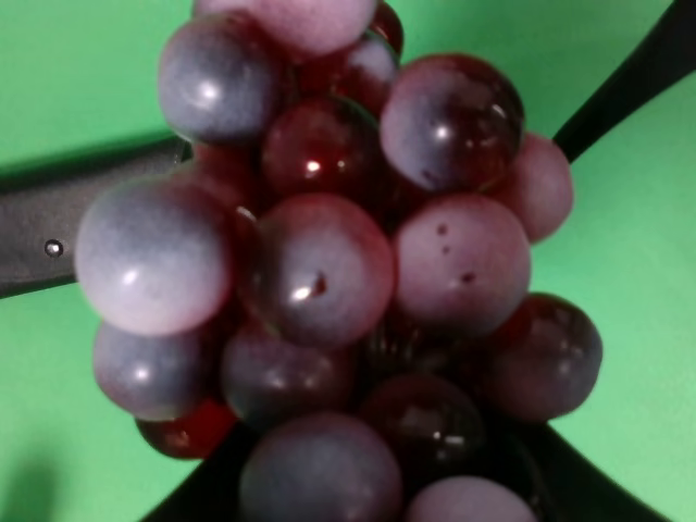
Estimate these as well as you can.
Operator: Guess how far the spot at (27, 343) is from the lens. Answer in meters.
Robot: approximately 0.36 meters
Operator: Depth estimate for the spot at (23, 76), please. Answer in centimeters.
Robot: approximately 36 centimeters
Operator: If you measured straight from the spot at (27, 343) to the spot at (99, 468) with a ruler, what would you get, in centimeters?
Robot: approximately 8 centimeters
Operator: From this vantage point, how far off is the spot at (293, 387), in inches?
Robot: approximately 3 inches
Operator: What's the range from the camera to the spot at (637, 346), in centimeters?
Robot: approximately 32 centimeters
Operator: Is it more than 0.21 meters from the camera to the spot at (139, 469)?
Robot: yes
